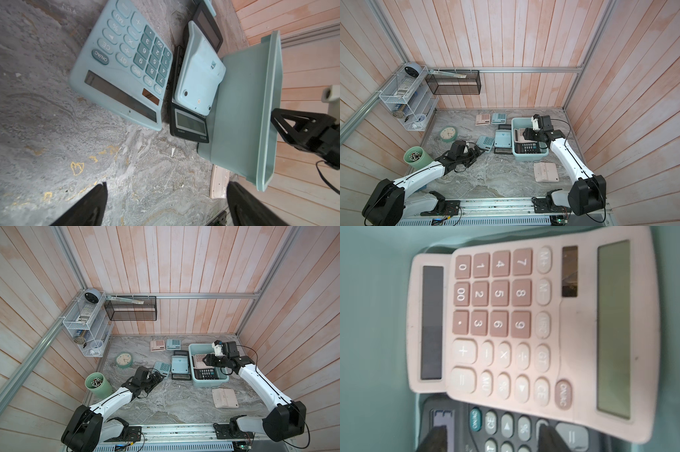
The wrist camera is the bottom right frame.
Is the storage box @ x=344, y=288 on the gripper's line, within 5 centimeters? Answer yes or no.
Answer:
no
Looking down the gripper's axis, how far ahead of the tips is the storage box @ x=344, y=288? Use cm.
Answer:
6.9 centimeters
